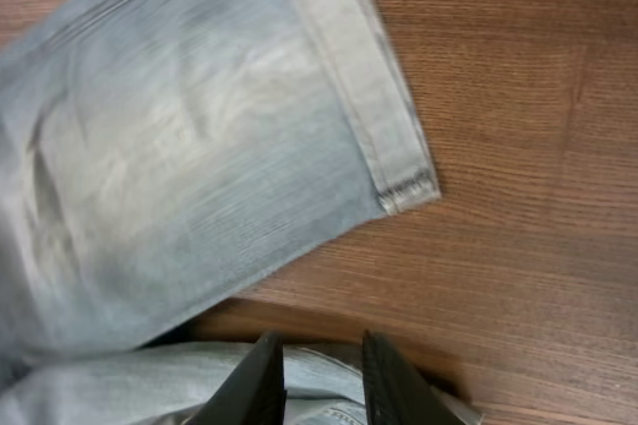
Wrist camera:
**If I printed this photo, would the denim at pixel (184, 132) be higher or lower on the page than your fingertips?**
Higher

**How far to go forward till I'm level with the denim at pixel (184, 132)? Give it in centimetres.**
Roughly 18.4 cm

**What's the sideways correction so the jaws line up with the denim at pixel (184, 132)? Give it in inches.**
3.9 in left

